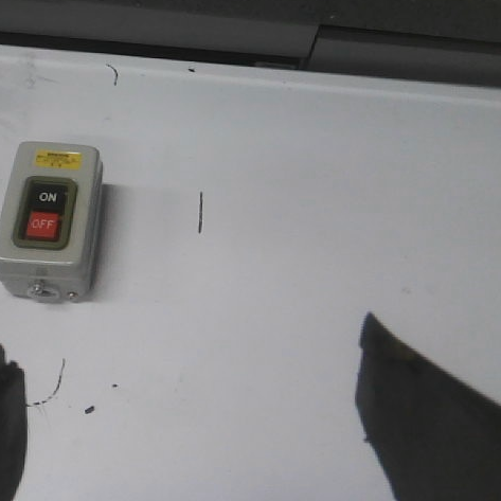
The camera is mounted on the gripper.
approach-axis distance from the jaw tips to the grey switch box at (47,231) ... 20.0 cm
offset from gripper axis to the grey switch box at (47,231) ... 8.4 cm left and 3.9 cm down
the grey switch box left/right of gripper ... left
